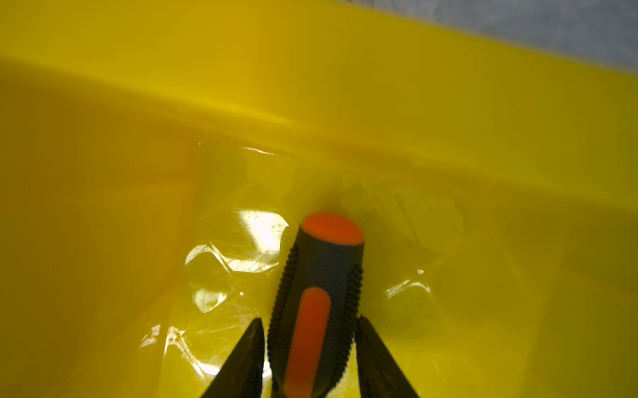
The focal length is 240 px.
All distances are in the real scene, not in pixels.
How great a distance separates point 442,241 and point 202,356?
11.8cm

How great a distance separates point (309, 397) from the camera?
0.256 feet

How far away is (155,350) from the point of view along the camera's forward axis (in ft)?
0.326

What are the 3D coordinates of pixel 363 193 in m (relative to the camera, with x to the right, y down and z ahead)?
(0.019, -0.002, 0.101)

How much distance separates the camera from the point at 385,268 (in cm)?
10.5

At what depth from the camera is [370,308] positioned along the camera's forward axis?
107mm

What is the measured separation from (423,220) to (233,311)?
92 millimetres

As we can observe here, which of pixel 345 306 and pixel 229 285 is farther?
pixel 229 285

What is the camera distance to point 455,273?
0.105 m

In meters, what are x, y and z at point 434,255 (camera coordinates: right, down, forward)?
(0.050, 0.023, 0.105)

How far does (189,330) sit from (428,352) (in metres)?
0.109

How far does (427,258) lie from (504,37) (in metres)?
0.092

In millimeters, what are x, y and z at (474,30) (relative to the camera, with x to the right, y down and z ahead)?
(64, -66, 99)

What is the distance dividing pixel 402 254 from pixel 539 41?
0.328 feet

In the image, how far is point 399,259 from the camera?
0.105 metres

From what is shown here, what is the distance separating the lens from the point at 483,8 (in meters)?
0.098

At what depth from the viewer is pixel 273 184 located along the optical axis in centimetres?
10.0

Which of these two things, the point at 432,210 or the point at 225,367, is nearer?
the point at 225,367

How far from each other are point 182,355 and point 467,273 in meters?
0.133

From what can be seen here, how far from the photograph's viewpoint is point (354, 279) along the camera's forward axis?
0.261 feet
